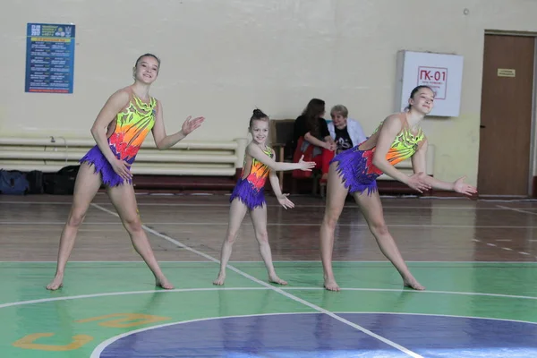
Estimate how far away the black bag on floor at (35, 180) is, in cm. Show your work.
Edges: (34, 170), (34, 194)
Physical span ≈ 37.0 cm
Apparent span = 194 − 170 = 24 px
Focal length ≈ 940 px
Depth = focal length × physical span / apparent span = 940 × 37.0 / 24 = 1449.2 cm
